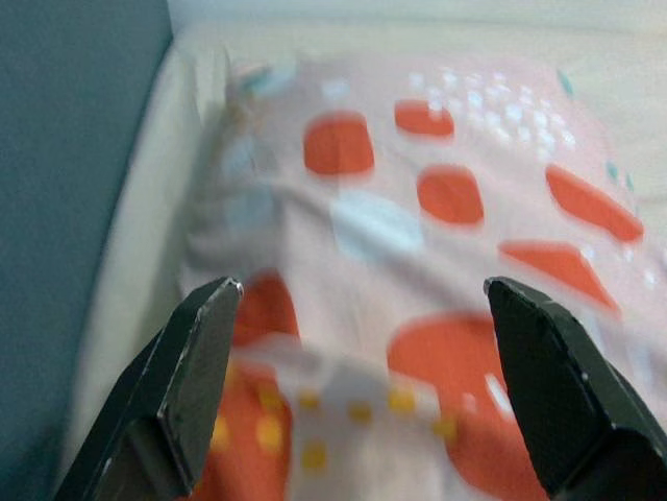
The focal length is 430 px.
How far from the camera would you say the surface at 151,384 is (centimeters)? approximately 7.1 cm
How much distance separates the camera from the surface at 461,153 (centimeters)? approximately 28.5 cm
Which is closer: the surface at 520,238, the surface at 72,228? the surface at 520,238
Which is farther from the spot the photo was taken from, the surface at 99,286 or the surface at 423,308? the surface at 99,286
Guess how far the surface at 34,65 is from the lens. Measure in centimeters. approximately 27.3 cm
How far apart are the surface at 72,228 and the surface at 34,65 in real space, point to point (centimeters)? approximately 11.8 cm
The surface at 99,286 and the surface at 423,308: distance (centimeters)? approximately 29.3 cm
